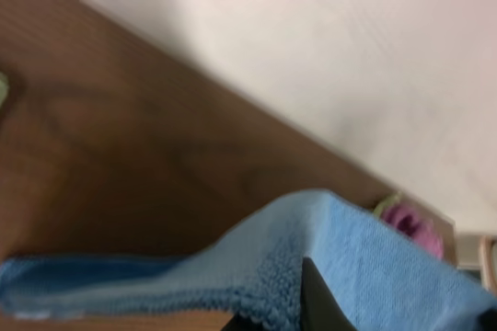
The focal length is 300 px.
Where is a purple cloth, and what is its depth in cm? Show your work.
Position in the image: (400, 216)
Opposite edges: (388, 208), (442, 246)
Span in the image = sqrt((442 - 388)**2 + (246 - 208)**2) = 66 px
Physical span ~ 11.2 cm
Depth = focal length * physical span / span in the image = 300 * 11.2 / 66 = 50.9 cm
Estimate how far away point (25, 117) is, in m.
0.215
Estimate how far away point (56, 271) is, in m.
0.208
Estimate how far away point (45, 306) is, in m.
0.198
